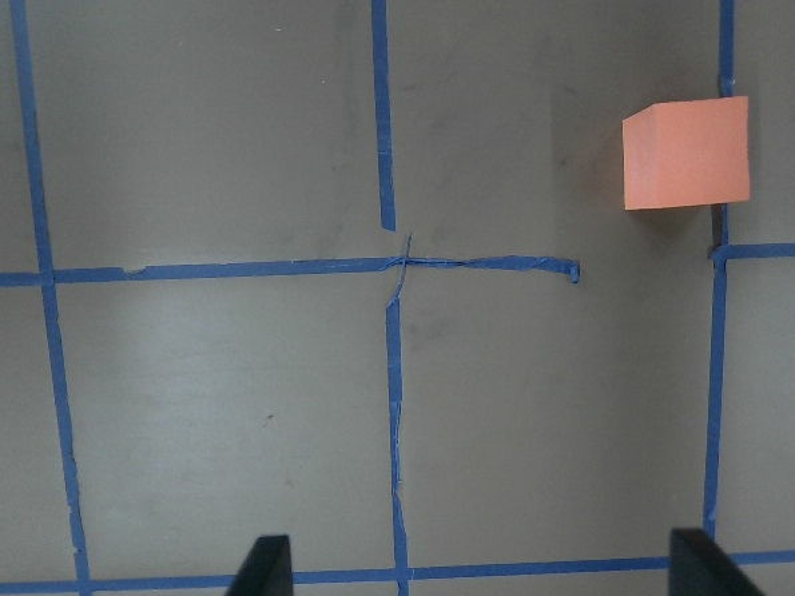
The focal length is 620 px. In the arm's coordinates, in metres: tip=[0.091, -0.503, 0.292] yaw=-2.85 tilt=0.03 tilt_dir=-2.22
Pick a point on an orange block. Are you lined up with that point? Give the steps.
Orange block: pixel (684, 147)
Spot straight below the gripper: (440, 367)
Offset right in the image ≈ 0.150 m
Offset up in the image ≈ 0.141 m
Image right, in the arm's axes = (cos(yaw), sin(yaw)) = (cos(-2.85), sin(-2.85)) = (-0.958, -0.287)
Image up, in the arm's axes = (-sin(yaw), cos(yaw)) = (0.287, -0.958)
Move = offset right × image right + offset up × image up = 0.150 × (-0.958, -0.287) + 0.141 × (0.287, -0.958) = (-0.103, -0.178) m
Target = tip + move = (0.091, -0.503) + (-0.103, -0.178) = (-0.012, -0.681) m
Distance to move = √((-0.103)² + (-0.178)²) = 0.206 m
Lined up (within 0.02 m)? 0.206 ≥ 0.02, so no
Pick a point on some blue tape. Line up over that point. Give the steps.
Blue tape: pixel (378, 47)
Spot straight below the gripper: (440, 367)
Offset right in the image ≈ -0.037 m
Offset up in the image ≈ 0.222 m
Image right, in the arm's axes = (cos(yaw), sin(yaw)) = (cos(-2.85), sin(-2.85)) = (-0.958, -0.287)
Image up, in the arm's axes = (-sin(yaw), cos(yaw)) = (0.287, -0.958)
Move = offset right × image right + offset up × image up = -0.037 × (-0.958, -0.287) + 0.222 × (0.287, -0.958) = (0.099, -0.202) m
Target = tip + move = (0.091, -0.503) + (0.099, -0.202) = (0.190, -0.705) m
Distance to move = √(0.099² + (-0.202)²) = 0.225 m
Lined up to begin with (within 0.02 m)? 0.225 ≥ 0.02, so no
